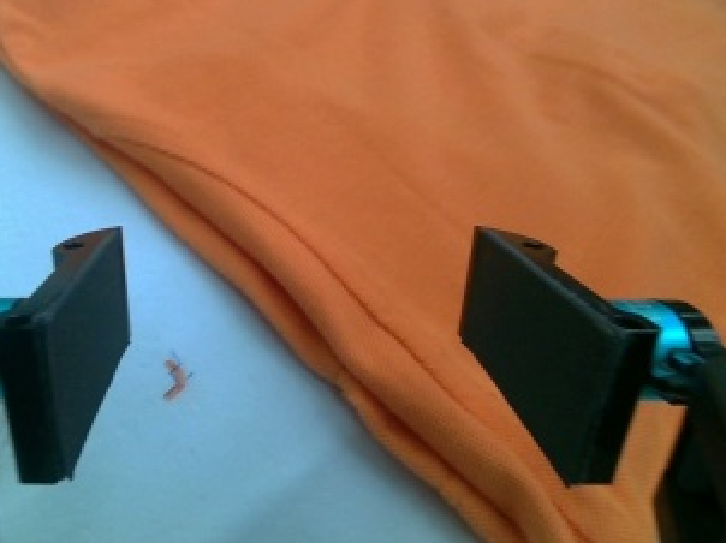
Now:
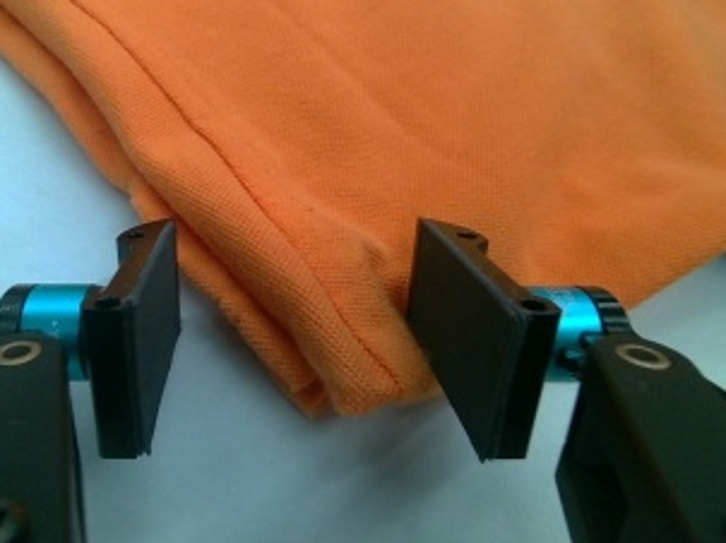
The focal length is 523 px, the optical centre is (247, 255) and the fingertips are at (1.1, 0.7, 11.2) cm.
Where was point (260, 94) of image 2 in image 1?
[416, 277]
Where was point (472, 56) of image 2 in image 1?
[574, 230]
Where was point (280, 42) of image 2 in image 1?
[420, 223]
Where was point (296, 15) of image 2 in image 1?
[427, 195]
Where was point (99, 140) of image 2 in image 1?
[301, 335]
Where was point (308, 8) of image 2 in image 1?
[433, 187]
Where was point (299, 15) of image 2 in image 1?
[428, 195]
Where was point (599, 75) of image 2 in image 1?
[671, 240]
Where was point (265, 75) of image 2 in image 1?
[416, 258]
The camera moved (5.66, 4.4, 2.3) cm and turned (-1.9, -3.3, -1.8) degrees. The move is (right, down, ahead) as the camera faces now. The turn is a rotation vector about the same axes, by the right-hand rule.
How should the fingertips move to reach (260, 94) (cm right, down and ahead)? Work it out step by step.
Same point in image 1: (416, 277)
Lens distortion: small
With the camera's turn undone = (416, 277) rotated by (1.9, 3.3, 1.8) degrees = (449, 266)
Shift in x = 449 - 260 = 189 px
Pixels from centre = 449 - 247 = 202 px
Depth = (focal length × move right - pixels from centre × move ahead) / shift = (523 × 5.66 - 202 × 2.3) / 189 = (2960.18 - 464.6) / 189 = 2495.58 / 189 = 13.2 cm
Right of the camera = (x - centre x) × depth / focal length = (260 - 247) × 13.2 / 523 = 0.3 cm
Down from the camera = (y - centre y) × depth / focal length = (94 - 255) × 13.2 / 523 = -4.1 cm
Offset = (right, down, depth) - fingertips = (0.3, -4.1, 13.2) - (1.1, 0.7, 11.2) = (-0.8, -4.8, 2.0) cm
Between the fingers? no
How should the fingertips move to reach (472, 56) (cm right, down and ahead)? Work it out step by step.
Same point in image 1: (574, 230)
Lens distortion: small
With the camera's turn undone = (574, 230) rotated by (1.9, 3.3, 1.8) degrees = (619, 222)
Shift in y = 222 - 56 = 166 px
Pixels from centre = 222 - 255 = -33 px
Depth = (focal length × move down - pixels from centre × move ahead) / shift = (523 × 4.4 - (-33) × 2.3) / 166 = (2301.2 - (-75.9)) / 166 = 2377.1 / 166 = 14.3 cm
Right of the camera = (x - centre x) × depth / focal length = (472 - 247) × 14.3 / 523 = 6.2 cm
Down from the camera = (y - centre y) × depth / focal length = (56 - 255) × 14.3 / 523 = -5.4 cm
Offset = (right, down, depth) - fingertips = (6.2, -5.4, 14.3) - (1.1, 0.7, 11.2) = (5.1, -6.1, 3.1) cm
Between the fingers? no
